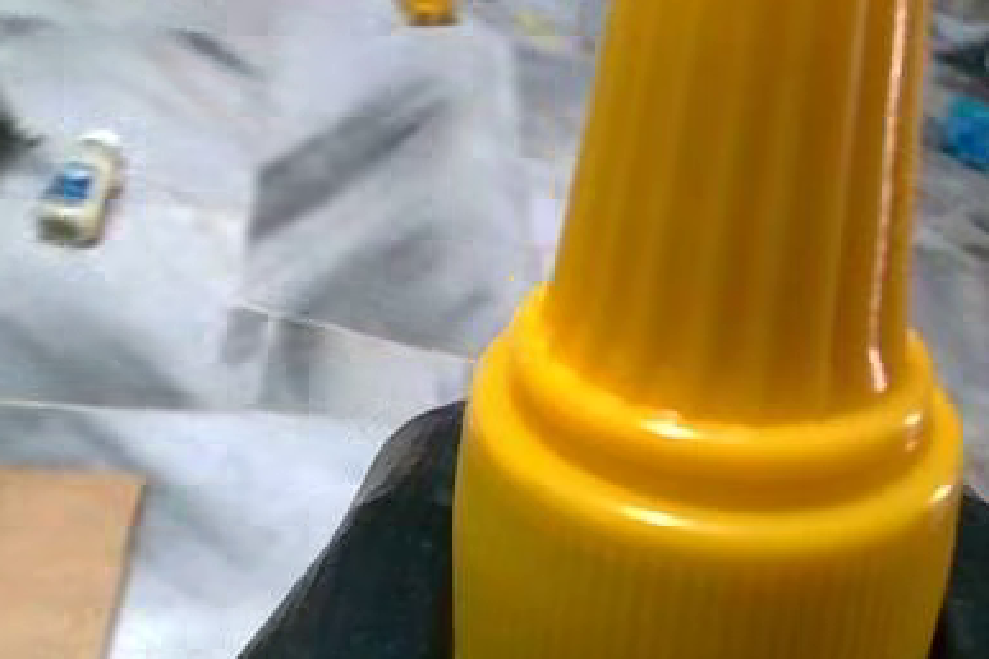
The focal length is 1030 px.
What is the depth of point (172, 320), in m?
1.018
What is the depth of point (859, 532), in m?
0.055
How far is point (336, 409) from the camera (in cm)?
100.5
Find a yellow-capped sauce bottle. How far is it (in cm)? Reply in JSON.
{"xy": [709, 379], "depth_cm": 5.6}
